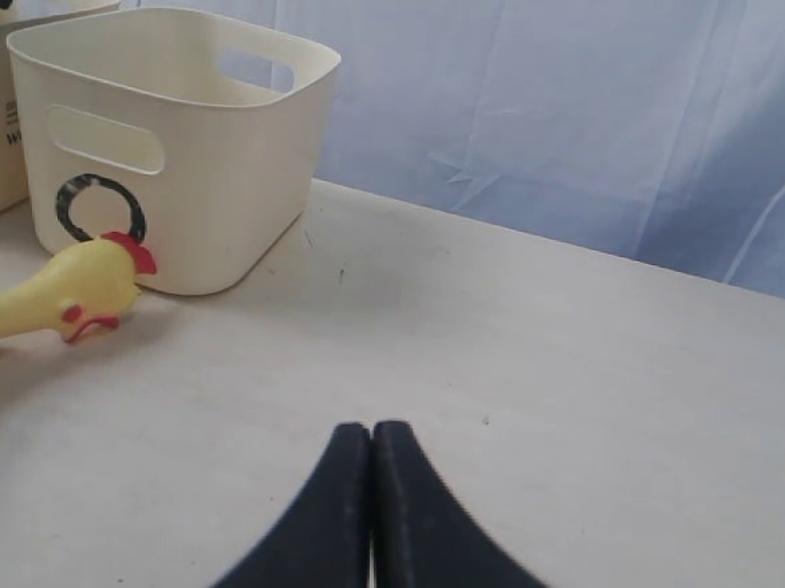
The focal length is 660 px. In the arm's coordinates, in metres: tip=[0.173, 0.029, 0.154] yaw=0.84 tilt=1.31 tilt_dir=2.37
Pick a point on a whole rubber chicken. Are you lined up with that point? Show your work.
Whole rubber chicken: pixel (83, 291)
Where the gripper would land, going straight down: below the image
Error right in the image ~ -0.136 m
Error up in the image ~ 0.231 m
Image right, in the arm's axes = (cos(yaw), sin(yaw)) = (cos(0.84), sin(0.84)) = (0.667, 0.745)
Image up, in the arm's axes = (-sin(yaw), cos(yaw)) = (-0.745, 0.667)
Move = error right * image right + error up * image up = -0.136 * (0.667, 0.745) + 0.231 * (-0.745, 0.667) = (-0.263, 0.053) m
New position = tip + move = (0.173, 0.029) + (-0.263, 0.053) = (-0.090, 0.082) m
Length of the move = sqrt((-0.263)**2 + 0.053**2) = 0.268 m
Lined up (within 0.02 m)? 0.268 >= 0.02, so no
